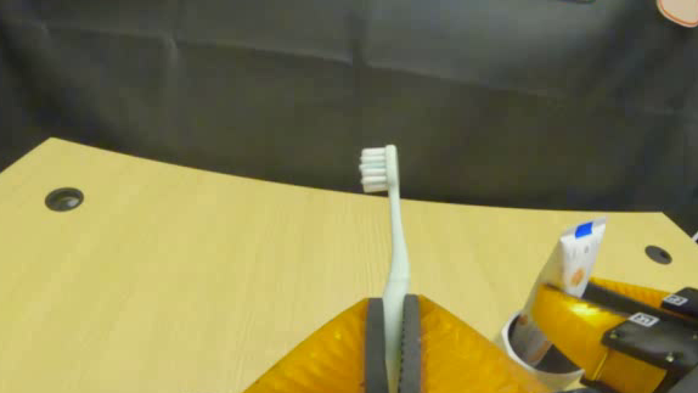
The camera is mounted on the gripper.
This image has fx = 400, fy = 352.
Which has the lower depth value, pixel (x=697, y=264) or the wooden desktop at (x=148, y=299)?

wooden desktop at (x=148, y=299)

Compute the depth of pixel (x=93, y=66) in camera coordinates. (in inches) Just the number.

24.0

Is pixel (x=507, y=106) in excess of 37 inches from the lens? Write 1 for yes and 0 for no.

0

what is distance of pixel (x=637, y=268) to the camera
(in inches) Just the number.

19.4

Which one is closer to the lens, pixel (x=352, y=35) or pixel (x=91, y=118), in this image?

pixel (x=352, y=35)

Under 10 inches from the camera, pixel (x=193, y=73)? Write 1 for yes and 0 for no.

0

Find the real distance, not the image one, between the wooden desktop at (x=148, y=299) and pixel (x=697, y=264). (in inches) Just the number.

33.0

